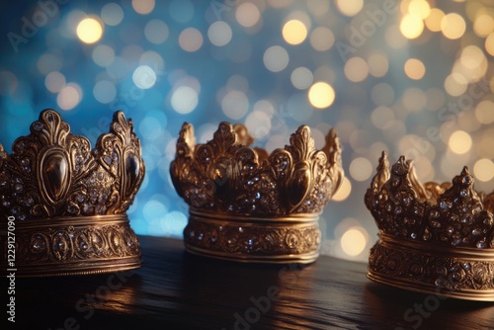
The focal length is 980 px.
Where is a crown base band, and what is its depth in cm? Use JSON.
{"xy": [253, 237], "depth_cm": 102.0}
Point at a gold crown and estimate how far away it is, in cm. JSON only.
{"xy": [255, 194], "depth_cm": 101.1}
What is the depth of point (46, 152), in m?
0.881
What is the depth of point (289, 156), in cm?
101.2
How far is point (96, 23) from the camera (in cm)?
131.9
